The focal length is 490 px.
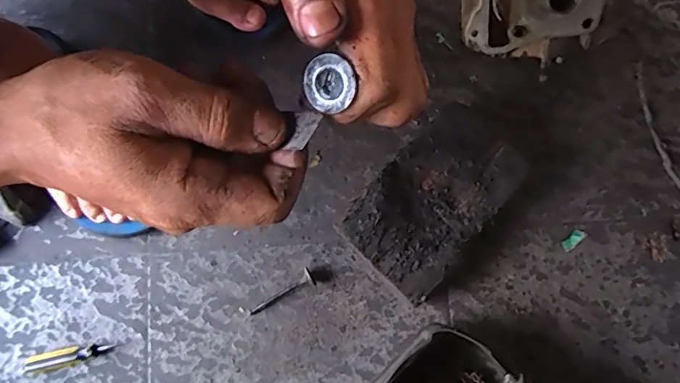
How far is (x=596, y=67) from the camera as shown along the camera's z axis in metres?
0.521

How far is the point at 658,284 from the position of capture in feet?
1.592

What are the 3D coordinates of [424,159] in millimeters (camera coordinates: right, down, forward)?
(79, -30, 457)

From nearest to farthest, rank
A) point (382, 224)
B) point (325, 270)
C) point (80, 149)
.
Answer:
point (80, 149)
point (382, 224)
point (325, 270)

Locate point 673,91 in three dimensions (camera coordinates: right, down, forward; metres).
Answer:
(0.357, -0.108, 0.521)

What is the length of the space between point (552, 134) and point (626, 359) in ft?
0.766

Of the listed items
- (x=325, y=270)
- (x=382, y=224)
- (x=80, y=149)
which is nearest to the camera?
(x=80, y=149)

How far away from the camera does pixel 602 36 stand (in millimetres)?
465

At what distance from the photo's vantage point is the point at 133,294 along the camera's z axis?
19.11 inches

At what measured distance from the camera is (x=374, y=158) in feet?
1.680

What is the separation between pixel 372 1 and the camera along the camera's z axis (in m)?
0.205

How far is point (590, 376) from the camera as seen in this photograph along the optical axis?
18.55 inches

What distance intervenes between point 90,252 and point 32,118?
341mm

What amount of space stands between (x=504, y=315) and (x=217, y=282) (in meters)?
0.287

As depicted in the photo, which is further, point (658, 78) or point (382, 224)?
point (658, 78)

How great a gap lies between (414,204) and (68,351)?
35.9 centimetres

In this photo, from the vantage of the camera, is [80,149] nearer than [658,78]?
Yes

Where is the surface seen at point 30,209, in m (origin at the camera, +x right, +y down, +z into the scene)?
(-0.306, 0.018, 0.481)

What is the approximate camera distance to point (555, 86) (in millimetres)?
529

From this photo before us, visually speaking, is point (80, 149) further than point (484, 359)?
No

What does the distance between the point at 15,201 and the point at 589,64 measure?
60.4 cm

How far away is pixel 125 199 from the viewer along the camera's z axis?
196mm

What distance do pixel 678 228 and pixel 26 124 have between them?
0.564 metres
